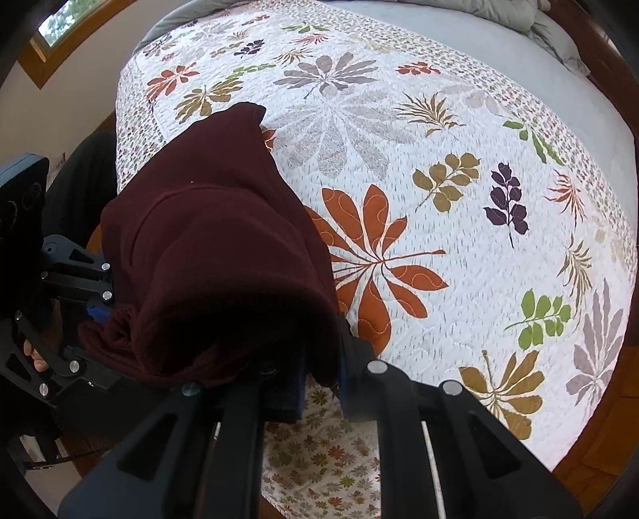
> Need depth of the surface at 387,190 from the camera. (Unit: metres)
0.228 metres
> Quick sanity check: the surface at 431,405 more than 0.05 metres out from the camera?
yes
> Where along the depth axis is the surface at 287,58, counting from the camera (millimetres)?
356 millimetres
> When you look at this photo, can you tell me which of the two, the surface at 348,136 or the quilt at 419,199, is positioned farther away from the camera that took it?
the surface at 348,136
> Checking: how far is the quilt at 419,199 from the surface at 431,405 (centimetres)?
20.0 centimetres
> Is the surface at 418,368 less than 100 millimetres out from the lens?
no
